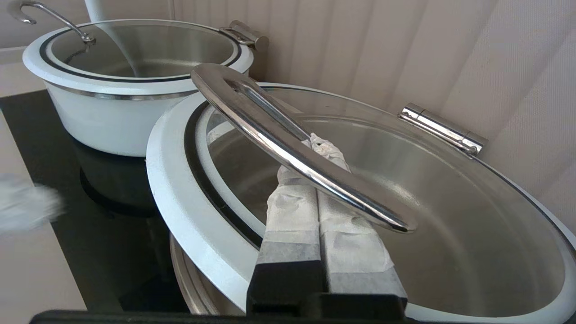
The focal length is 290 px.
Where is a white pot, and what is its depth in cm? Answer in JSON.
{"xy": [110, 105], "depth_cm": 38.1}
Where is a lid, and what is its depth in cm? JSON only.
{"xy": [149, 50], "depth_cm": 58.0}
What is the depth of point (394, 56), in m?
0.425
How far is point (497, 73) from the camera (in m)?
0.339
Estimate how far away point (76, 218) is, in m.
0.350
